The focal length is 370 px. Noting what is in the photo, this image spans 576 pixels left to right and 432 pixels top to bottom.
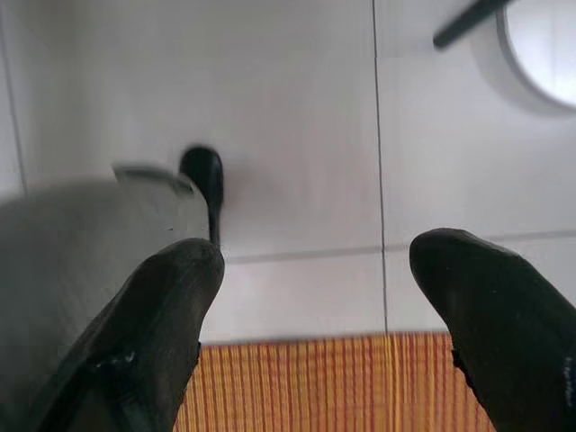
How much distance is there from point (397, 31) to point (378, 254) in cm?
36.8

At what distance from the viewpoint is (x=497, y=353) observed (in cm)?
6.7

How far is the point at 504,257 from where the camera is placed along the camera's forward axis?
7.4cm

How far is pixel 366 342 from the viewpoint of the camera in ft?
2.037

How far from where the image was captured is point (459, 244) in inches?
3.42

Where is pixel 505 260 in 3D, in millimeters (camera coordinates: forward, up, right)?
(73, -10, 44)

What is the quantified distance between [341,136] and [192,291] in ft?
1.836

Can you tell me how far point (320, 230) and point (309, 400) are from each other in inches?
11.35

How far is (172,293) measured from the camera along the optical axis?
0.070m

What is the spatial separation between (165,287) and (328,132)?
56.3 cm

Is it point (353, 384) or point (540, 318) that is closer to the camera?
point (540, 318)

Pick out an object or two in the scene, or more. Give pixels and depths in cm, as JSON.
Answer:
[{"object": "orange striped mat", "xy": [315, 382], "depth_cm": 61.9}]

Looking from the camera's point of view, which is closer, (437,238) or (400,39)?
(437,238)

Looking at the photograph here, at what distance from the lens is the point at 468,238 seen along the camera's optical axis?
0.287 feet

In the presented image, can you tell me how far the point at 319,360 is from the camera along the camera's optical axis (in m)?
0.622

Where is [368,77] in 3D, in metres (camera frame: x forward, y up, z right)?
(0.587, 0.215, 0.130)

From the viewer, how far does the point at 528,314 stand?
0.205 feet
